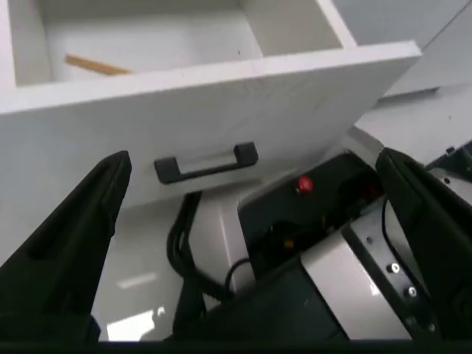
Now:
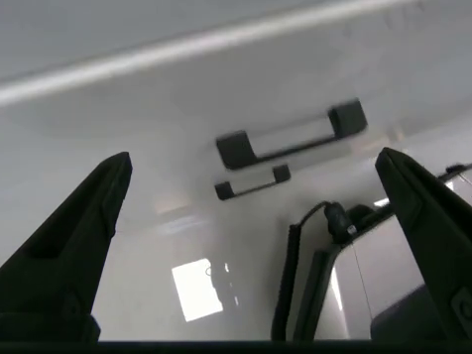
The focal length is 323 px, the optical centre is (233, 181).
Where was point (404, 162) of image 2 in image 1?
on the gripper
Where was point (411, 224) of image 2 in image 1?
on the gripper
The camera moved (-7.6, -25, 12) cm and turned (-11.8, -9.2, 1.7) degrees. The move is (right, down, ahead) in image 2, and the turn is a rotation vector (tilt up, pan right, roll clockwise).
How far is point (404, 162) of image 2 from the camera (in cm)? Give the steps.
Same point in image 1: it moves with the camera, so can't triangulate
Estimated depth: about 11.7 cm
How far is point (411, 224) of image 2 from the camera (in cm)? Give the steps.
Same point in image 1: it moves with the camera, so can't triangulate
Estimated depth: about 10.8 cm
